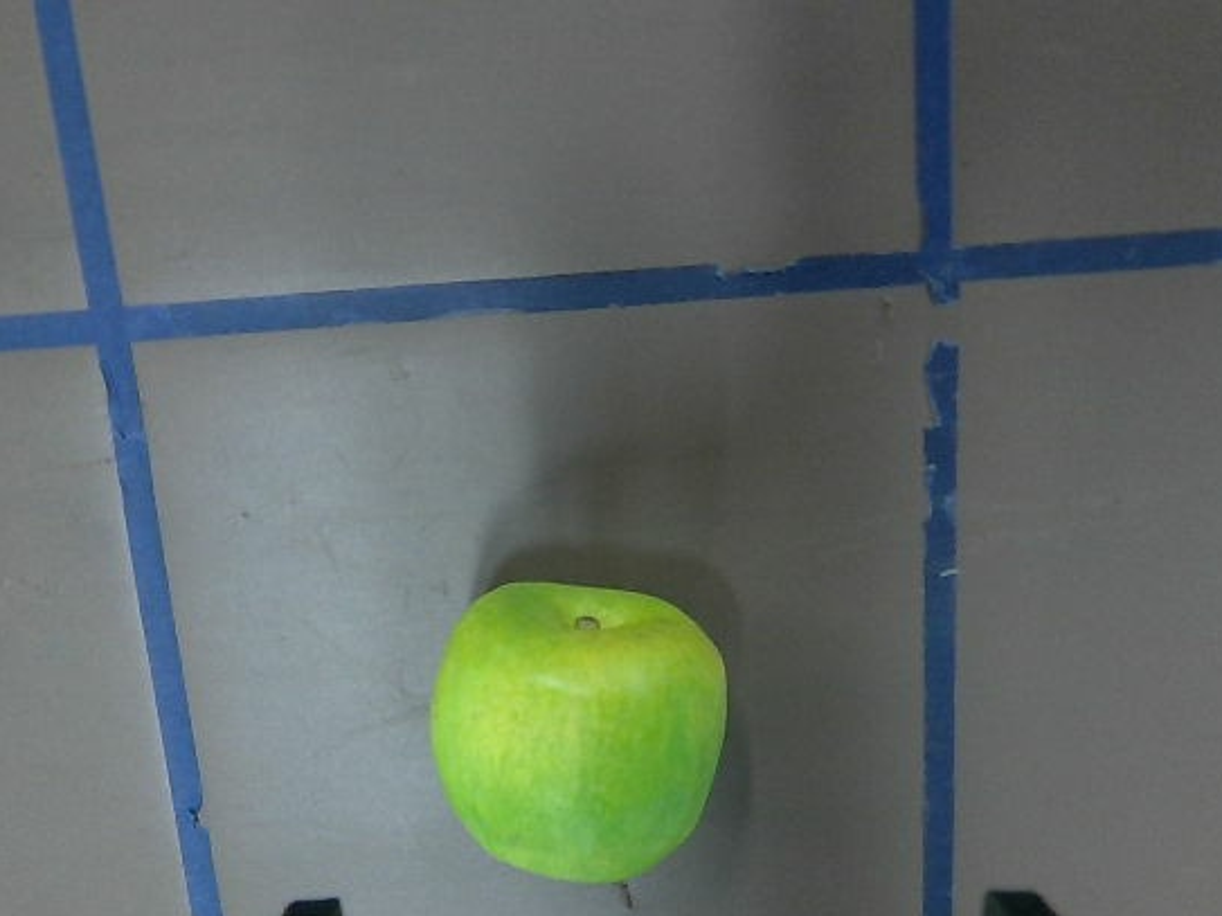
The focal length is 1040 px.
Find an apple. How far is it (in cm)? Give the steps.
Pixel: (577, 725)
Edge pixels: (557, 876), (595, 589)
Apparent span = sqrt((595 - 557)^2 + (876 - 589)^2) = 290 px
Actual span: about 7.4 cm
Distance from the camera = focal length * actual span / apparent span = 1040 * 7.4 / 290 = 26.5 cm
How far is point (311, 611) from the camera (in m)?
0.28
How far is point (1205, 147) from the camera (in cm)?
25.6
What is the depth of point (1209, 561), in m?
0.28
